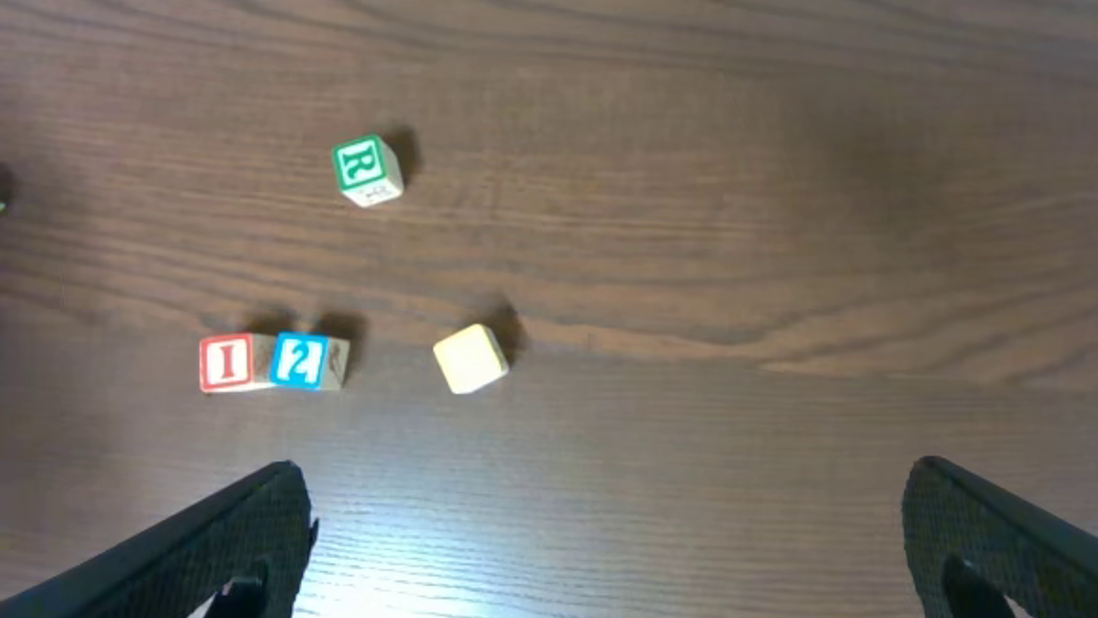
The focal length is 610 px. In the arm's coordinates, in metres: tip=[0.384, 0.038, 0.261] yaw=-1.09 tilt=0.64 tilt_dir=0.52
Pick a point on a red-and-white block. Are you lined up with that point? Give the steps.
Red-and-white block: pixel (236, 353)
Where the gripper would land if it went straight down: (614, 440)
Offset right in the image ≈ -0.215 m
Offset up in the image ≈ 0.048 m
Image right, in the arm's axes = (cos(yaw), sin(yaw)) = (cos(-1.09), sin(-1.09)) = (0.462, -0.887)
Image up, in the arm's axes = (-sin(yaw), cos(yaw)) = (0.887, 0.462)
Move = offset right × image right + offset up × image up = -0.215 × (0.462, -0.887) + 0.048 × (0.887, 0.462) = (-0.057, 0.213) m
Target = tip + move = (0.384, 0.038) + (-0.057, 0.213) = (0.327, 0.251) m
Length of the move = √((-0.057)² + 0.213²) = 0.220 m
Lined up (within 0.02 m)? 0.220 ≥ 0.02, so no
